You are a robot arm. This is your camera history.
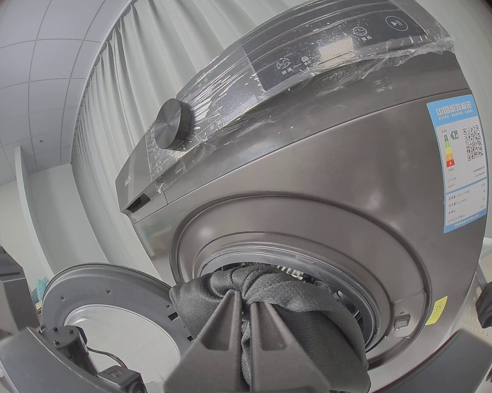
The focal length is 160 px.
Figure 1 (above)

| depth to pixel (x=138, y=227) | 12.4 inches. |
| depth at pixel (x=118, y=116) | 42.8 inches. |
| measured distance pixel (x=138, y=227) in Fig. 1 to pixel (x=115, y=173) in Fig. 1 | 59.7 inches. |
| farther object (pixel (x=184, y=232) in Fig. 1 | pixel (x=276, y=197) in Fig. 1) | Pixel (x=184, y=232) in Fig. 1. |
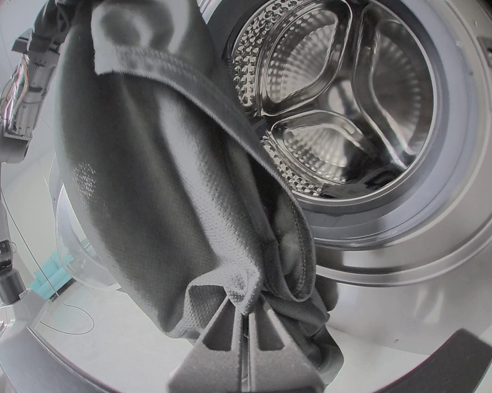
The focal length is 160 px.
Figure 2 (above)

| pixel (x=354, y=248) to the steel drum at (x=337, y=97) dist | 13.2 inches. |
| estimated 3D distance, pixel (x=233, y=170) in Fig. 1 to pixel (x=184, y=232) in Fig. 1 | 5.9 inches. |
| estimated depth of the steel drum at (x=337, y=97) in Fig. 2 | 11.9 inches. |
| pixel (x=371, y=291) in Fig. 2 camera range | 6.4 inches. |
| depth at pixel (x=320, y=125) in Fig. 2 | 14.9 inches. |
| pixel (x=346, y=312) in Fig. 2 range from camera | 8.5 inches. |
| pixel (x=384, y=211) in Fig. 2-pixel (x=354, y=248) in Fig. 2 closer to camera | Pixel (x=384, y=211) in Fig. 2. |
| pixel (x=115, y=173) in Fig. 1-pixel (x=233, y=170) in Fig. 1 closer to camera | Pixel (x=233, y=170) in Fig. 1. |
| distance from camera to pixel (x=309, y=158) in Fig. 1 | 4.8 inches. |
